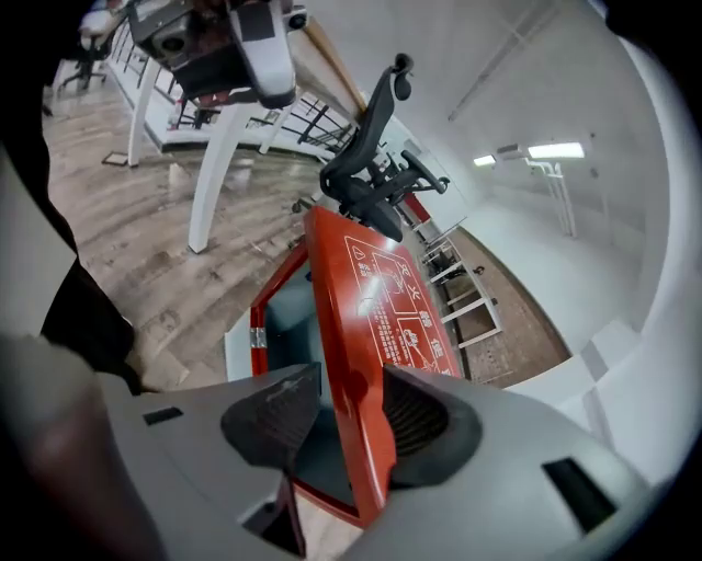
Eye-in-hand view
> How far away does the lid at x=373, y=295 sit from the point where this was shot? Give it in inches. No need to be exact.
7 in
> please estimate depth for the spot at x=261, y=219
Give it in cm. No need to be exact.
84 cm
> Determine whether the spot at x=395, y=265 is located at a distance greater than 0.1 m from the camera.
yes
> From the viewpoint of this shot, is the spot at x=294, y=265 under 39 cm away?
yes
